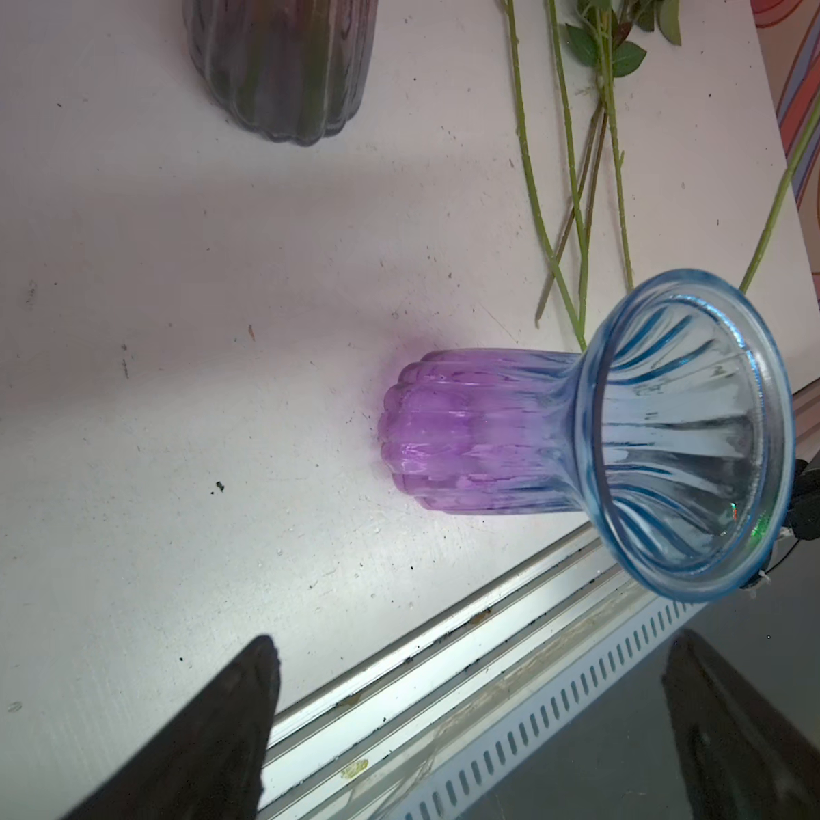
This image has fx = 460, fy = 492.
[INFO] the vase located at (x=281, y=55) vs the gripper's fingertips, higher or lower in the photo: higher
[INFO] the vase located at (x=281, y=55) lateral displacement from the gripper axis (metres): left: 0.094
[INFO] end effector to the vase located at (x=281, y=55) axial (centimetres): 22.6
